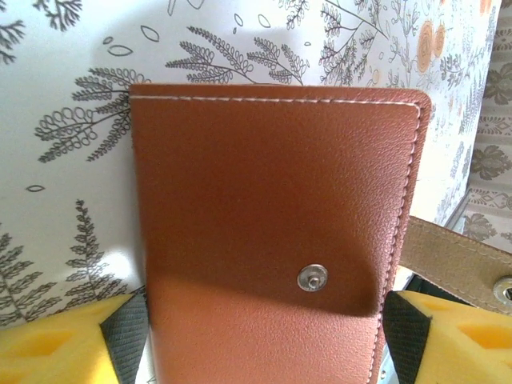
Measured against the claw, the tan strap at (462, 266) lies right.
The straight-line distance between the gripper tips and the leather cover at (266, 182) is 3.9 cm.
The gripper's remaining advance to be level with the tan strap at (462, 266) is 1.7 cm.
